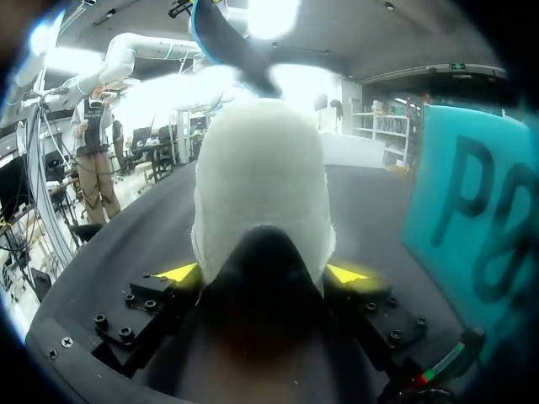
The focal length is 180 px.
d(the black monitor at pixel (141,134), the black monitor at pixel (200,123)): 175 centimeters
